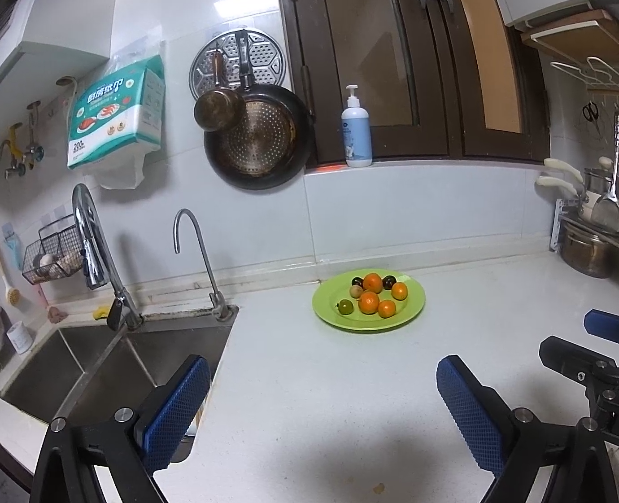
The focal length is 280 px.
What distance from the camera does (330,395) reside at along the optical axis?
328mm

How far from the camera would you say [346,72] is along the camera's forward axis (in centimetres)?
55.6

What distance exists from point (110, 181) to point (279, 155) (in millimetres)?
403

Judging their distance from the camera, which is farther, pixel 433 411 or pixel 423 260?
pixel 423 260

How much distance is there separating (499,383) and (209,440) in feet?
1.297

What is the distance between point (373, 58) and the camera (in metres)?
0.539

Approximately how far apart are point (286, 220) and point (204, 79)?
1.227 ft

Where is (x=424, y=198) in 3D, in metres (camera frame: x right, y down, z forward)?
(0.258, -0.125, 0.581)

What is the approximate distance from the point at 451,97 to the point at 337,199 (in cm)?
40.7

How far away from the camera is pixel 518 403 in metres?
0.236

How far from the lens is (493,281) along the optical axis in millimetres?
517

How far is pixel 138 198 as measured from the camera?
57.4cm

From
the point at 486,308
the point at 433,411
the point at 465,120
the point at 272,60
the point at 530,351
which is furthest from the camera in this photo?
the point at 465,120

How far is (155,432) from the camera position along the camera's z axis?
60mm

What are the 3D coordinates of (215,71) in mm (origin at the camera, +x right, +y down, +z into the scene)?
(-194, -371, 453)

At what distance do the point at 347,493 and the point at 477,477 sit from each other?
14.0 cm

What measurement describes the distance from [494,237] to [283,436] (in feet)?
2.207

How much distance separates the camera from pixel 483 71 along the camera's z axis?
51.7 centimetres

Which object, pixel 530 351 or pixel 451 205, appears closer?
pixel 530 351

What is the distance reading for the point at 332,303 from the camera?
1.727ft

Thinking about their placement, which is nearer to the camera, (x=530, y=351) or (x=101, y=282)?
(x=530, y=351)

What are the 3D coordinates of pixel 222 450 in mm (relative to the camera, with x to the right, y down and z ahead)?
(-110, 237, 259)

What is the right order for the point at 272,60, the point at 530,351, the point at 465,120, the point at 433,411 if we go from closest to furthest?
1. the point at 433,411
2. the point at 530,351
3. the point at 272,60
4. the point at 465,120
